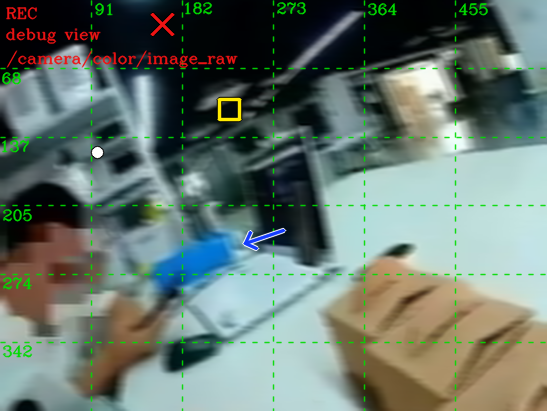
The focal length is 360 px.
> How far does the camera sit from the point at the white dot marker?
Around 3.20 m
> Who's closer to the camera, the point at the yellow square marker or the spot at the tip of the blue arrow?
The spot at the tip of the blue arrow
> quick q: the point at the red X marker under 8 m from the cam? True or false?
True
